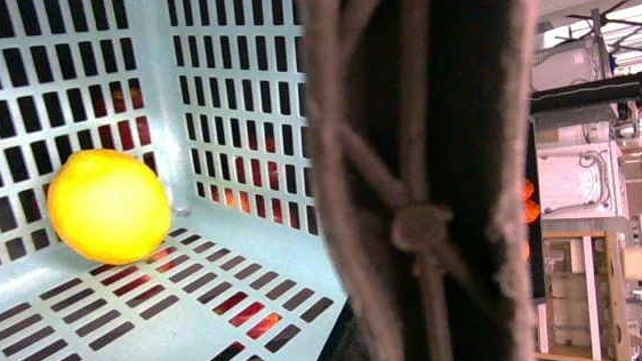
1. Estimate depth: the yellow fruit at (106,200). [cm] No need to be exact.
27 centimeters
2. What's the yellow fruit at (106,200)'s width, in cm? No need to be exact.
7 centimeters
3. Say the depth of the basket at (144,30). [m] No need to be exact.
0.31 meters
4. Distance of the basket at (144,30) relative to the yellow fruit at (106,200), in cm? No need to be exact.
12 centimeters
